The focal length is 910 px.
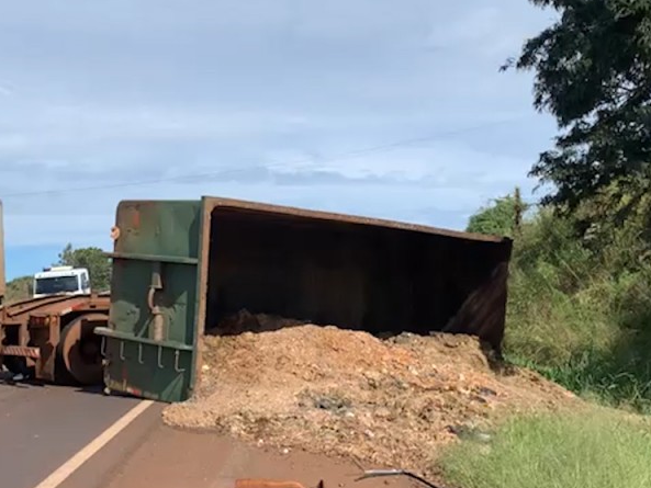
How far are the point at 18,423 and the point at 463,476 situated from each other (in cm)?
541

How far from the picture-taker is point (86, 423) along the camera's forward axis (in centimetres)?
1002

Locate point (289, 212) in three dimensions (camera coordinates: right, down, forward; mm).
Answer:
(-469, -409, 11658)

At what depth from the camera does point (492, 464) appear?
7.09 metres

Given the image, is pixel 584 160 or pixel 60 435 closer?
pixel 60 435

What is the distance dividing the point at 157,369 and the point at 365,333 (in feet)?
11.3

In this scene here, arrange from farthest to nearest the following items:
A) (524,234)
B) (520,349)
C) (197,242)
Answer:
(524,234) > (520,349) > (197,242)

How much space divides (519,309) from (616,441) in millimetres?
17025

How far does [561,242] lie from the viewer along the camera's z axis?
27.3 metres

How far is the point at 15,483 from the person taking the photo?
283 inches

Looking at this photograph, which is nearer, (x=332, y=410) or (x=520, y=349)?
(x=332, y=410)

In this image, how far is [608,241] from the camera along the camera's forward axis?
22364 mm

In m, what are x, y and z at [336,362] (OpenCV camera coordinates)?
(0.15, 1.60, 12.18)

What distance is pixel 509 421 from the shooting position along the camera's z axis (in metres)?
8.82

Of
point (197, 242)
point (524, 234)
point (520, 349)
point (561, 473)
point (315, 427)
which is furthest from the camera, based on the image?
point (524, 234)

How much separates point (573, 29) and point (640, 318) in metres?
9.88

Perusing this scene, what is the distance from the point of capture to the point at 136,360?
11.7 meters

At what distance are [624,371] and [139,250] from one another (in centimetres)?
921

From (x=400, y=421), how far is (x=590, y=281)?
16450 mm

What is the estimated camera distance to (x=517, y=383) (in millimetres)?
12784

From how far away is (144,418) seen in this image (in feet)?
33.9

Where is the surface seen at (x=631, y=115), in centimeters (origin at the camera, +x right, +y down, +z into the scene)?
(433, -182, 1298)

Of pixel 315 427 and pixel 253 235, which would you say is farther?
pixel 253 235
